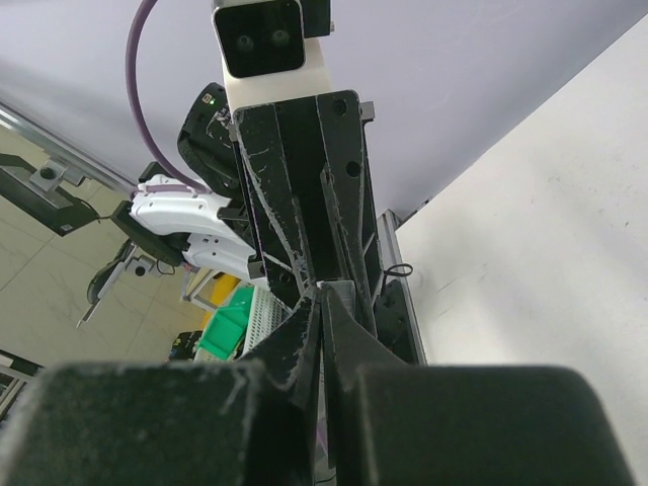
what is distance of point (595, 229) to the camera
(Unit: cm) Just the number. 42.3
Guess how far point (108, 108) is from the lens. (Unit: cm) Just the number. 68.5
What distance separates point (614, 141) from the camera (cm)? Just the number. 46.7
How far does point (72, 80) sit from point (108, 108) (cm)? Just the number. 6.7
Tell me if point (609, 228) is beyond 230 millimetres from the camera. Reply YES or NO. YES
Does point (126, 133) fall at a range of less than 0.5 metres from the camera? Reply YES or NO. NO
